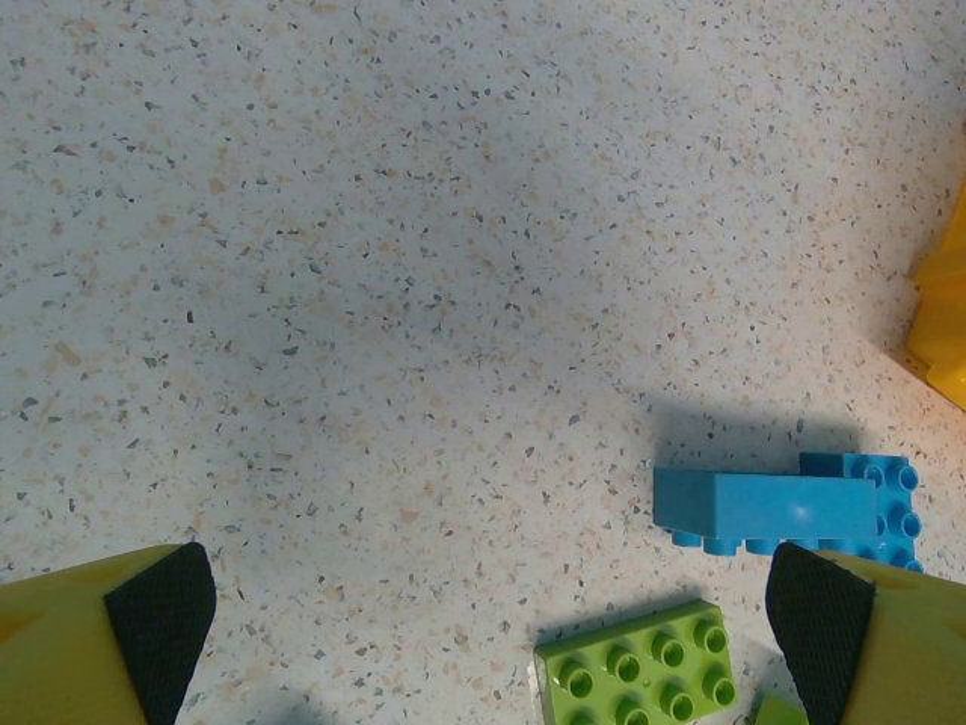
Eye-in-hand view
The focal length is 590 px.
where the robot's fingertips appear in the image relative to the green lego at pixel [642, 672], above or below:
above
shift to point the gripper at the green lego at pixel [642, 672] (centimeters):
right 5, then down 9
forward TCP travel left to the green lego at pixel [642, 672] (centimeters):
5
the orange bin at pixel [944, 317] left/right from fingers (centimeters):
right 18
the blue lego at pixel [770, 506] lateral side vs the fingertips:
right
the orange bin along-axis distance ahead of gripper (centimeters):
15
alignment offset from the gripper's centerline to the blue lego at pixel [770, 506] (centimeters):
right 8, then down 5
